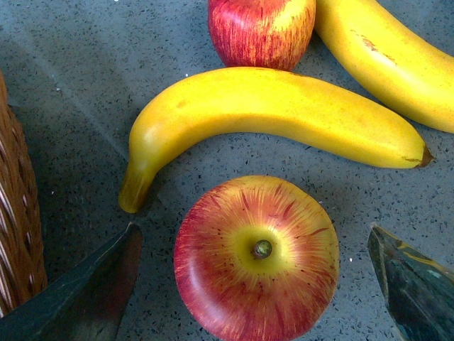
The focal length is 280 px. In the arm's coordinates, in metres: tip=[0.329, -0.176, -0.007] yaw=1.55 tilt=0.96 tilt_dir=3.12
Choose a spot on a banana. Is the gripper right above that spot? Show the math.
Banana: pixel (408, 74)
Spot straight below the gripper: (247, 241)
Gap right in the picture ≈ 0.104 m
Gap up in the picture ≈ 0.107 m
Picture right, in the arm's axes = (cos(yaw), sin(yaw)) = (cos(1.55), sin(1.55)) = (0.021, 1.000)
Picture up, in the arm's axes = (-sin(yaw), cos(yaw)) = (-1.000, 0.021)
Move = gap right × picture right + gap up × picture up = 0.104 × (0.021, 1.000) + 0.107 × (-1.000, 0.021) = (-0.105, 0.106) m
Target = tip + move = (0.329, -0.176) + (-0.105, 0.106) = (0.224, -0.070) m
Length of the move = √((-0.105)² + 0.106²) = 0.149 m
Lined up (within 0.02 m)? 0.149 ≥ 0.02, so no
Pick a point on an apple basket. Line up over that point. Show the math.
Apple basket: pixel (23, 271)
Spot straight below the gripper: (247, 241)
Gap right in the picture ≈ -0.092 m
Gap up in the picture ≈ -0.013 m
Picture right, in the arm's axes = (cos(yaw), sin(yaw)) = (cos(1.55), sin(1.55)) = (0.021, 1.000)
Picture up, in the arm's axes = (-sin(yaw), cos(yaw)) = (-1.000, 0.021)
Move = gap right × picture right + gap up × picture up = -0.092 × (0.021, 1.000) + (-0.013) × (-1.000, 0.021) = (0.011, -0.092) m
Target = tip + move = (0.329, -0.176) + (0.011, -0.092) = (0.340, -0.268) m
Length of the move = √(0.011² + (-0.092)²) = 0.093 m
Lined up before moving (within 0.02 m)? 0.093 ≥ 0.02, so no
